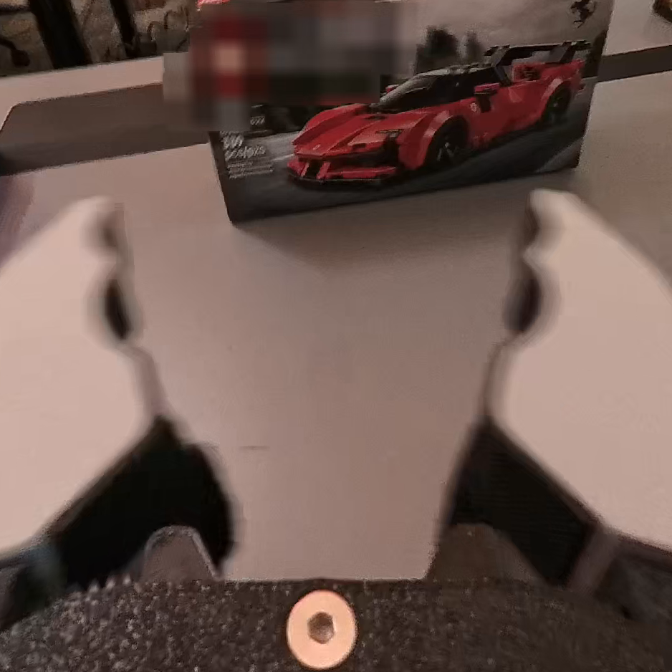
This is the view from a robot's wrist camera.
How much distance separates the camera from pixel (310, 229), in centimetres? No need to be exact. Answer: 40cm
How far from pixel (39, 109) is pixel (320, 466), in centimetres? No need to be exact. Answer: 47cm
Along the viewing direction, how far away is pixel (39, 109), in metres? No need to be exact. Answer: 0.53m
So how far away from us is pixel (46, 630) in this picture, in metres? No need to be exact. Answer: 0.06m
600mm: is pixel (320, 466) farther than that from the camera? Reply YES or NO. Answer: NO
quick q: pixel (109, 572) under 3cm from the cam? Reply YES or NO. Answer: NO
